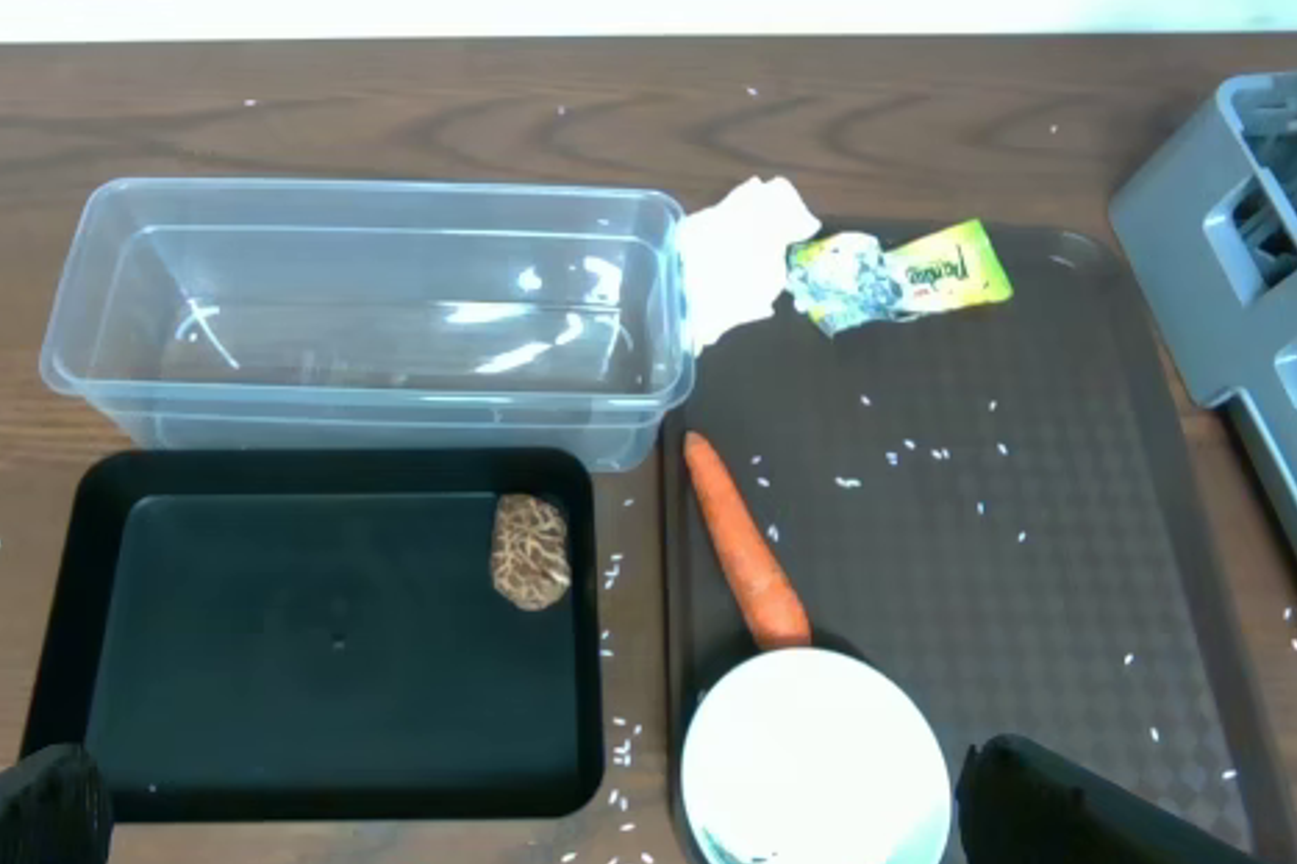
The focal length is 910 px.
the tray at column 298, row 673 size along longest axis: 276 mm
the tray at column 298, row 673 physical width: 187 mm
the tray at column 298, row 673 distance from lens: 468 mm
